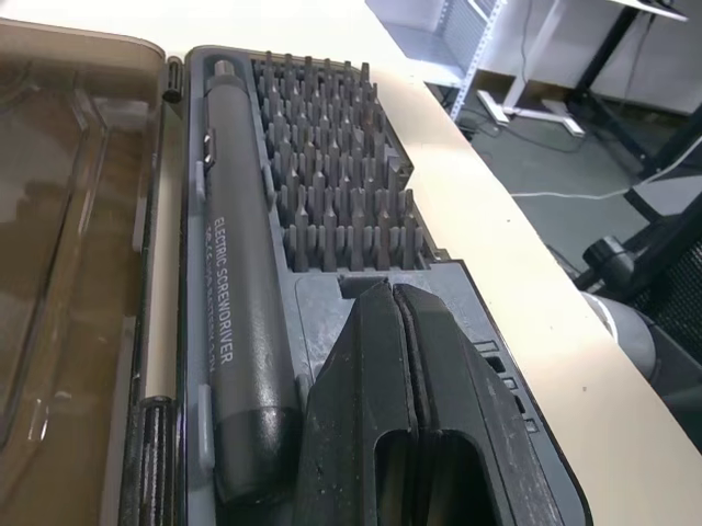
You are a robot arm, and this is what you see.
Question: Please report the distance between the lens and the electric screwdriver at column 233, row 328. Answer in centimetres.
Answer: 9.5 cm.

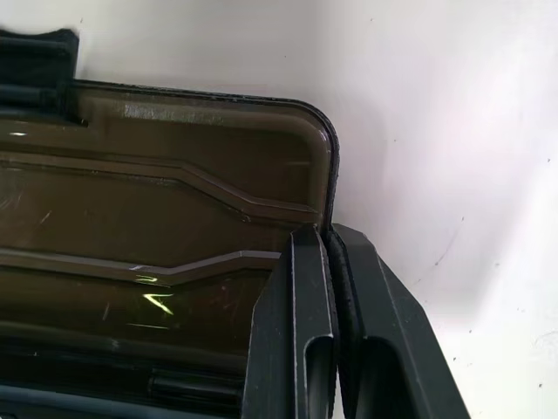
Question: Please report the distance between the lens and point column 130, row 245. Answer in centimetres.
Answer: 10.5 cm.

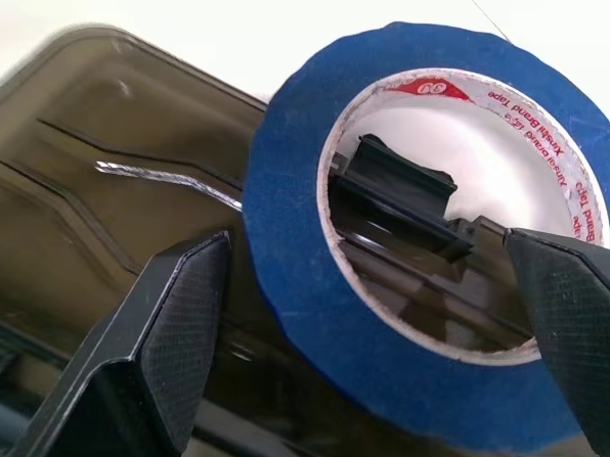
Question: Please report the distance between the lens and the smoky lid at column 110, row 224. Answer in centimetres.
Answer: 9.9 cm.

